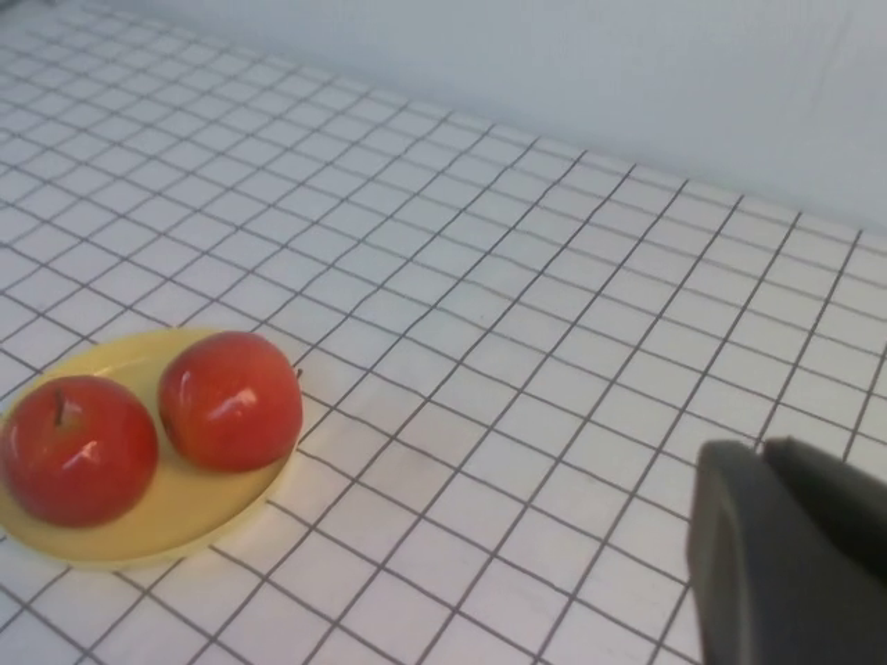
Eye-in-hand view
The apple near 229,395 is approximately 2.9 in in width.
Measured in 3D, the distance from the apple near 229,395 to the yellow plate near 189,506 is 2.6 in.
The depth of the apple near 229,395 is 17.5 in.
